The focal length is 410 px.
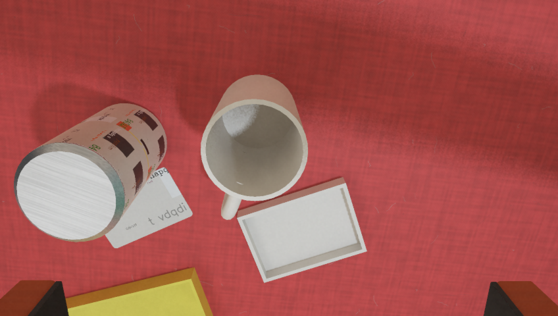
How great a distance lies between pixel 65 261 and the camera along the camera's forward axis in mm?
400

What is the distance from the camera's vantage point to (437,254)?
41.0 cm

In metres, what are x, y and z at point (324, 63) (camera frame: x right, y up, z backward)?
(0.038, 0.079, -0.345)

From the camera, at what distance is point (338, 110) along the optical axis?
35.8 centimetres

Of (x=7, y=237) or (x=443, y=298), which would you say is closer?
(x=7, y=237)

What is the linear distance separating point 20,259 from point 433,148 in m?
0.407

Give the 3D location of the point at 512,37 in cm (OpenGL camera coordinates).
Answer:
(19.5, 10.1, -34.2)

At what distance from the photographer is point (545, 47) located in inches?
13.62

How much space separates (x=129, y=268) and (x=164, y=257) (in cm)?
3.6

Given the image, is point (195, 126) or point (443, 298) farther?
point (443, 298)

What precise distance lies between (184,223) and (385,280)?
0.688 ft

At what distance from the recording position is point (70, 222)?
9.92 inches

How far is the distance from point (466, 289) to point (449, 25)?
10.48 inches

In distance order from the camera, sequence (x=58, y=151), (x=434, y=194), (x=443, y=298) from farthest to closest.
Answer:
(x=443, y=298), (x=434, y=194), (x=58, y=151)

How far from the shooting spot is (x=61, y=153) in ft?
0.778

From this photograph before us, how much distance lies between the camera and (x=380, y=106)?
0.358m

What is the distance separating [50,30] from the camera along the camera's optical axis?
330 millimetres
